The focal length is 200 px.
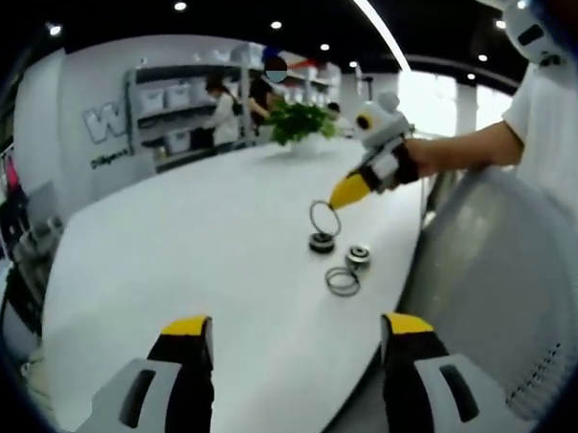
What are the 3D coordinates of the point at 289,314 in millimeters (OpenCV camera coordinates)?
(0, 116, 220)

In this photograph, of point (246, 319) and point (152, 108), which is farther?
point (152, 108)

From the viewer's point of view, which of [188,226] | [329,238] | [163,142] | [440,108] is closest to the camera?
[329,238]

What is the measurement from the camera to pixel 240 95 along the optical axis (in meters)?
2.312

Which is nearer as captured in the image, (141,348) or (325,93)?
(141,348)

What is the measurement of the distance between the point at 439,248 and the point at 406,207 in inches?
7.79

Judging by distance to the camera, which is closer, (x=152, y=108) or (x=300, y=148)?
(x=300, y=148)

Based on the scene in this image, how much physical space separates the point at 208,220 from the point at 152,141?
244.0 cm

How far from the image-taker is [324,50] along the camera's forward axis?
3.611 metres

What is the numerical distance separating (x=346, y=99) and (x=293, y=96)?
212.4 cm

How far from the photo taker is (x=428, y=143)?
24.2cm

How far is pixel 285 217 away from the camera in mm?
434

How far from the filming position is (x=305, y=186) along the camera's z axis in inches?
23.60

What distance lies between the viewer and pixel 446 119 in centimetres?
333.5

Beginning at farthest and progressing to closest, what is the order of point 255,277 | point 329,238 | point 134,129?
1. point 134,129
2. point 329,238
3. point 255,277

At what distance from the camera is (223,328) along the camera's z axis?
0.203 metres

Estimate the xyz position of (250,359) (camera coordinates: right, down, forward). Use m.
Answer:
(-0.040, 0.146, 0.168)

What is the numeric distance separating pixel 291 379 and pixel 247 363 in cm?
4.8

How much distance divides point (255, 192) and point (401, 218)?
0.392 meters

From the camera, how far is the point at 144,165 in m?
1.011

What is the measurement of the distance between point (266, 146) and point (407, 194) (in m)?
1.088

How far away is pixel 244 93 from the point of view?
2.250 meters

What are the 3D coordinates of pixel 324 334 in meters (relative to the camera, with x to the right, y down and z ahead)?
(0.039, 0.128, 0.194)
